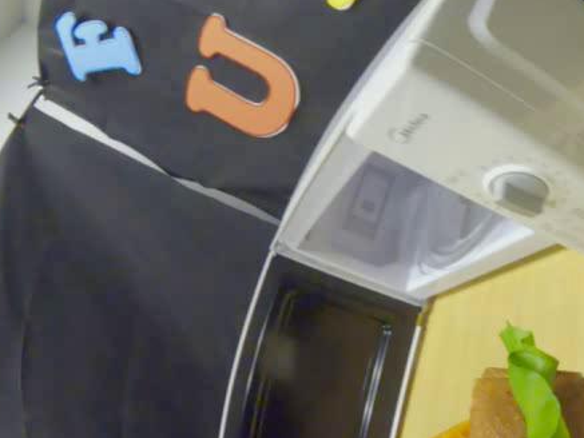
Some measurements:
Which is farther from the spot the photo was taken from, the surface at x=344, y=381 or the surface at x=511, y=414?
Answer: the surface at x=344, y=381
What's the camera's distance to the surface at x=328, y=361?
Answer: 55 centimeters
Camera-wise, the surface at x=279, y=90 or the surface at x=279, y=370, which is closer?
Answer: the surface at x=279, y=370
How far back from the lens is the surface at x=368, y=246?
Answer: 58 centimeters
Camera-to-surface at x=512, y=60 range?
Answer: 23 centimeters
If I drew a straight line from the surface at x=512, y=60 to the surface at x=279, y=370, how long would it be?
Answer: 48 centimeters
For the log: distance between the surface at x=279, y=90 and the surface at x=344, y=381?
Answer: 68 centimeters
dist the surface at x=368, y=246 to the surface at x=328, y=361?
Answer: 18 centimeters
